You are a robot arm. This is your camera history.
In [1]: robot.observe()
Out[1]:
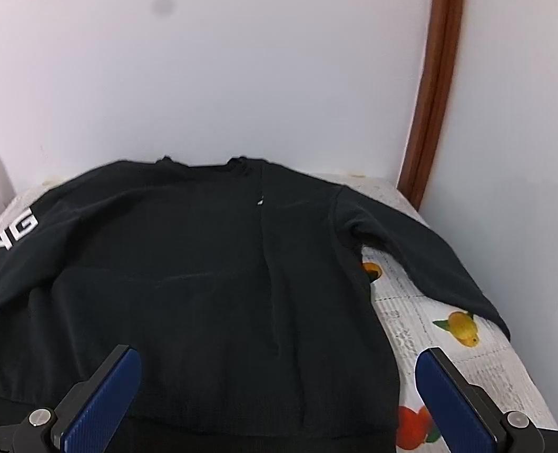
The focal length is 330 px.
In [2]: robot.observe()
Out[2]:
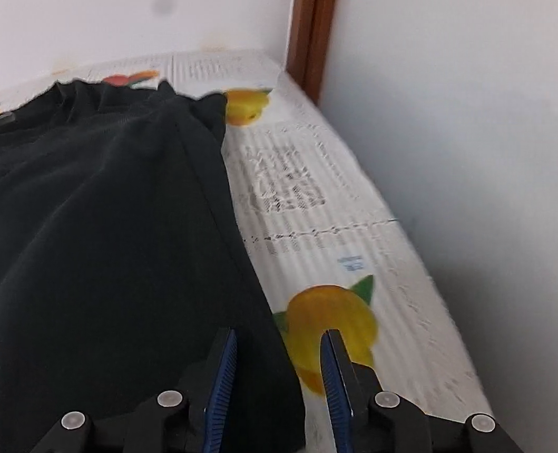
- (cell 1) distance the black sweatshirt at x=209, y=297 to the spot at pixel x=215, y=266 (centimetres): 6.1
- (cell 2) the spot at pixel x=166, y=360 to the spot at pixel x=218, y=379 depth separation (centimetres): 3.3
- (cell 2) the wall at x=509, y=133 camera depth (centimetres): 19.2
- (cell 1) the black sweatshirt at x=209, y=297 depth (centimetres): 39.2
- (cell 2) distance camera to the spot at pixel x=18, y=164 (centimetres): 19.1
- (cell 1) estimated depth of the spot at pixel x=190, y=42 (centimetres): 54.9
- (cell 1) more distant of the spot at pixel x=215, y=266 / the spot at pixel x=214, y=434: spot at pixel x=215, y=266
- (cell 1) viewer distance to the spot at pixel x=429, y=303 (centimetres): 41.5
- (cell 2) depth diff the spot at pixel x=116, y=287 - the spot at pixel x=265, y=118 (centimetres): -15.3
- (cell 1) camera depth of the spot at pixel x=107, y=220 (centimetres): 50.6
